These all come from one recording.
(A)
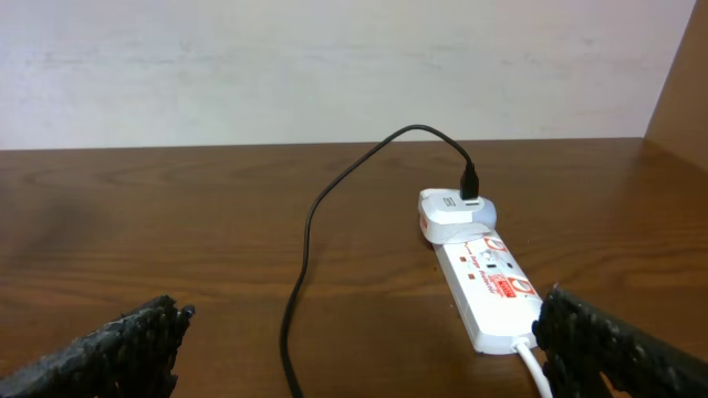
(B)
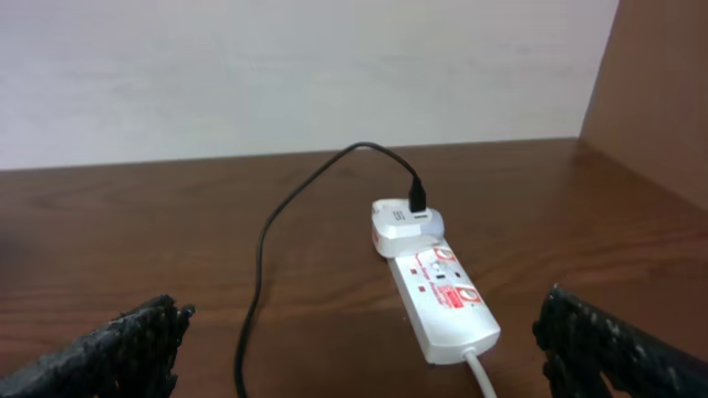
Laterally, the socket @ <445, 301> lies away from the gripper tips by 8.0 centimetres right.
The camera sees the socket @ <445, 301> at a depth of 30.7 centimetres.
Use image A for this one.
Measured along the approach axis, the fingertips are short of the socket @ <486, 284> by 17.2 centimetres.
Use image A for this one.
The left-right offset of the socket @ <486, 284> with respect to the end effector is 11.3 centimetres right.
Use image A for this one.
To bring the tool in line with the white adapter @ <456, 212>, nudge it right.
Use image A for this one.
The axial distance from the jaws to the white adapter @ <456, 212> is 23.1 centimetres.
